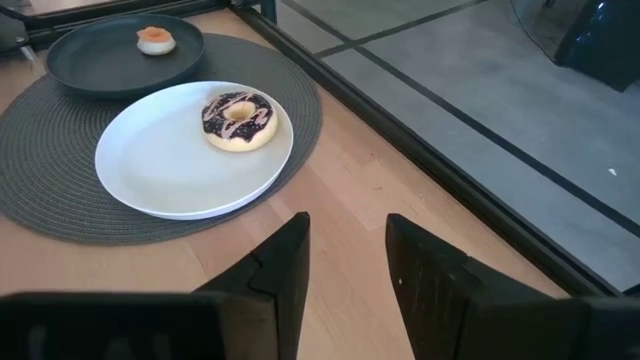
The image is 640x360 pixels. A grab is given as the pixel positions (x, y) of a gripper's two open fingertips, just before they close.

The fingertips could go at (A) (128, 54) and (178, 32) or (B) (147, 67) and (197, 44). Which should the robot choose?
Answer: A

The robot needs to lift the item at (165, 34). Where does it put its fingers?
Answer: [[129, 52], [181, 36]]

